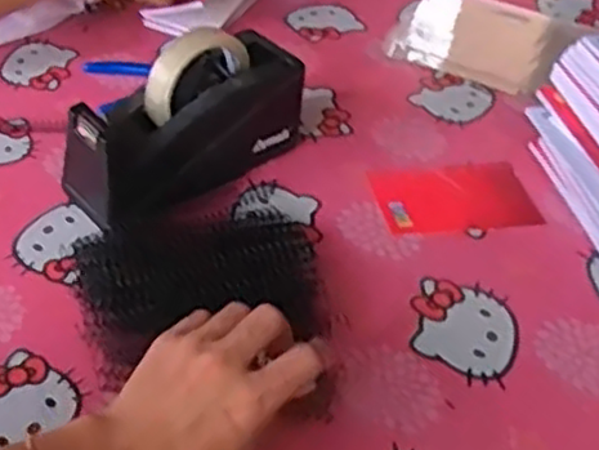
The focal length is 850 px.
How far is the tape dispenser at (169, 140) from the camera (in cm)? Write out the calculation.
Edge pixels: (65, 192), (297, 57)
Actual span ≈ 21.6 cm
Span in the image = sqrt((297 - 65)^2 + (192 - 57)^2) = 268 px
Depth = focal length * actual span / span in the image = 850 * 21.6 / 268 = 68.5 cm
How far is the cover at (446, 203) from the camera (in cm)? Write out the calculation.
Edge pixels: (377, 206), (528, 194)
Actual span ≈ 12.6 cm
Span in the image = sqrt((528 - 377)^2 + (206 - 194)^2) = 151 px
Depth = focal length * actual span / span in the image = 850 * 12.6 / 151 = 70.9 cm
